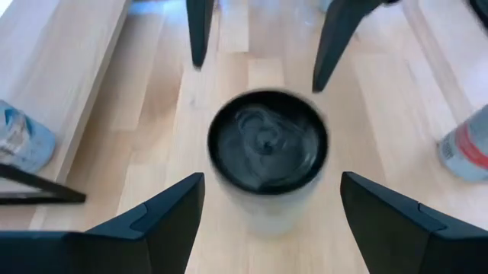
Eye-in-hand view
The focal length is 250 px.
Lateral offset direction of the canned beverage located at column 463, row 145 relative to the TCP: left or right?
I'd say right.
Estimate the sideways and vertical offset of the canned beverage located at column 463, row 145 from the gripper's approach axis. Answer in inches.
Shift 7 inches to the right and 1 inch down.
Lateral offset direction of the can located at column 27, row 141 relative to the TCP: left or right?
I'd say left.
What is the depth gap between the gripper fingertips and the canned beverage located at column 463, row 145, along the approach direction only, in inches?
Still 4 inches.
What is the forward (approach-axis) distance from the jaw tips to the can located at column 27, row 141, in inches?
About 4 inches, forward only.
